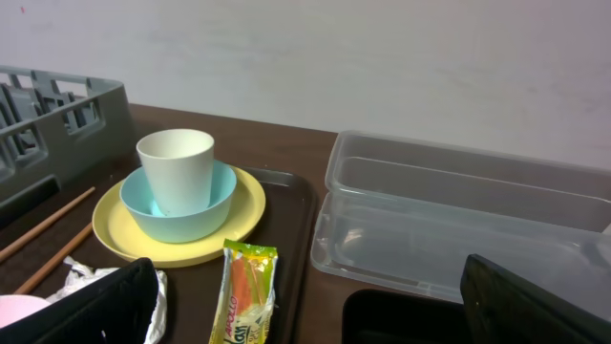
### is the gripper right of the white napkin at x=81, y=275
yes

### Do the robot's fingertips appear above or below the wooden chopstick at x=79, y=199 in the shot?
below

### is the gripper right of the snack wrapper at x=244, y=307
yes

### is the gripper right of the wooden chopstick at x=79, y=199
yes

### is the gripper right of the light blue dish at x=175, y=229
yes

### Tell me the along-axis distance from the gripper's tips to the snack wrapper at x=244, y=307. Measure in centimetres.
11 cm

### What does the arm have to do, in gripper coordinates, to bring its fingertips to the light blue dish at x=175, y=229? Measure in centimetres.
left by 13 cm, down by 11 cm and forward by 18 cm

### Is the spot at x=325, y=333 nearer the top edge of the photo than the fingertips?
no

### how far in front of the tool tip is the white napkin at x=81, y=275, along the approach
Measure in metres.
0.13 m

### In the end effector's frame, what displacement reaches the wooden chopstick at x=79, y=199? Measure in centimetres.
left by 27 cm, down by 11 cm and forward by 25 cm

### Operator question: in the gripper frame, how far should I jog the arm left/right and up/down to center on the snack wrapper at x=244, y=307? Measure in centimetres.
left by 5 cm and down by 13 cm

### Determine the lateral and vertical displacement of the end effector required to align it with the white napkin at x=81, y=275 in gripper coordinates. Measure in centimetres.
left by 19 cm and down by 12 cm

